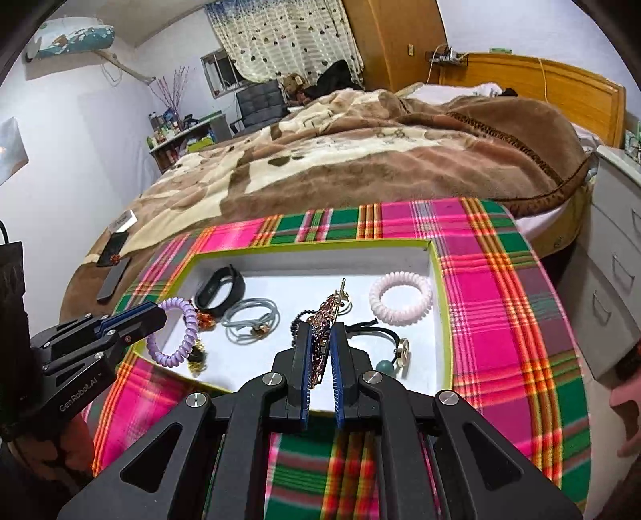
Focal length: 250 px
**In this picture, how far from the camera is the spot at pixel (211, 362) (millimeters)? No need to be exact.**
206

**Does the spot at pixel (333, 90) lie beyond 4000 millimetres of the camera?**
no

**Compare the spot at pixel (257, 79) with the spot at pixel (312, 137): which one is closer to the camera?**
spot at pixel (312, 137)

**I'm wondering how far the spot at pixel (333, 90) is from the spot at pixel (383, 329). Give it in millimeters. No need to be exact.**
2374

